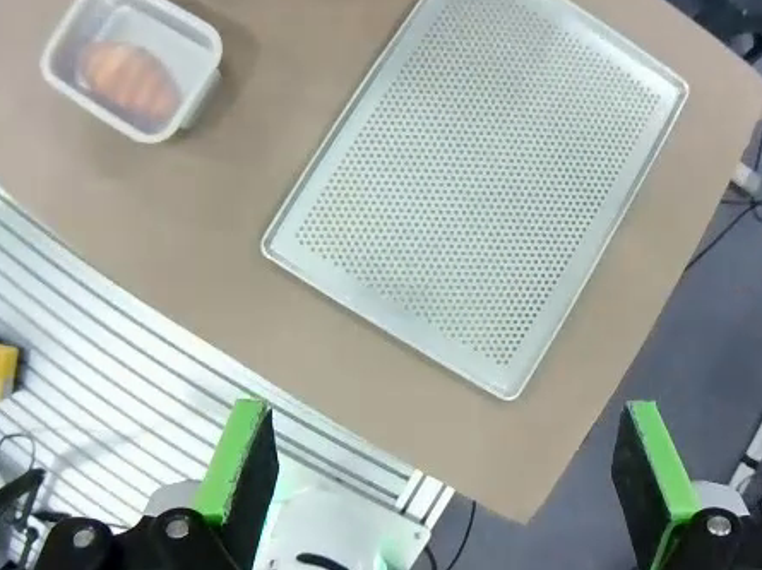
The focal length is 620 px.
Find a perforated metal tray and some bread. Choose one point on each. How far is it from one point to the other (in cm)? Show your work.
Perforated metal tray: at (454, 209), depth ≈ 63.5 cm
Bread: at (124, 76), depth ≈ 56.1 cm
Gap across the image ≈ 36.4 cm
Depth gap = 63.5 - 56.1 = 7.4 cm
Total distance = sqrt(gap across the image^2 + depth gap^2) = sqrt(36.4^2 + 7.4^2) = 37.1 cm
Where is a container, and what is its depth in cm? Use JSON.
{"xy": [112, 9], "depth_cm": 59.0}
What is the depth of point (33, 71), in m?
0.594
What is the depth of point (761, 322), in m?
1.584
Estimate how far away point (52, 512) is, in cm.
70.8
